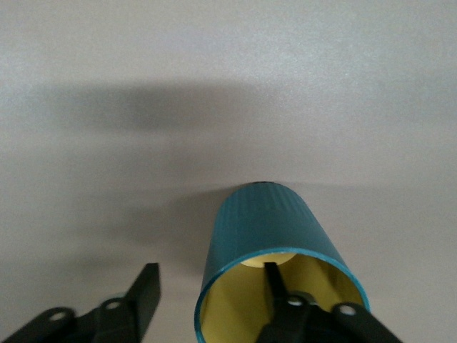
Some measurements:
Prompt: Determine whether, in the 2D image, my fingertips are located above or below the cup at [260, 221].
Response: below

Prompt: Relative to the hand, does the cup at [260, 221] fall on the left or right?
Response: right

